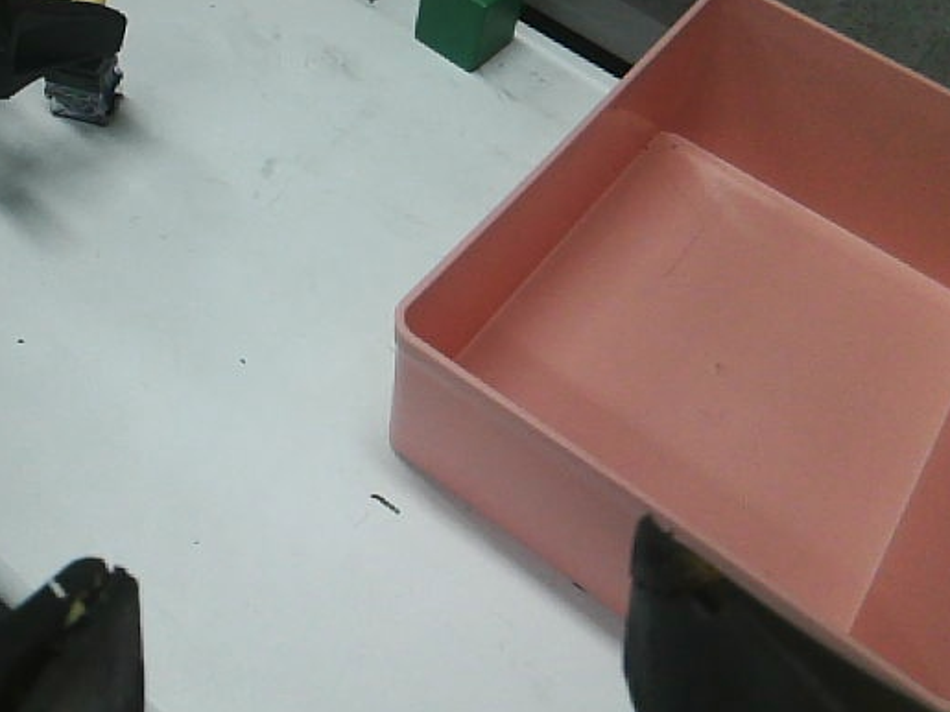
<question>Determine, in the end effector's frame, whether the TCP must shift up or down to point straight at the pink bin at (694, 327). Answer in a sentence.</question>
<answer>To aim directly at the pink bin at (694, 327), the end effector must shift, in its own frame, down.</answer>
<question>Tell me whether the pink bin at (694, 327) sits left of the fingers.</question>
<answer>no</answer>
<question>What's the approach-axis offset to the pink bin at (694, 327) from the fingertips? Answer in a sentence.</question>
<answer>Along where the gripper points, the separation between its tips and the pink bin at (694, 327) is 375 mm.</answer>
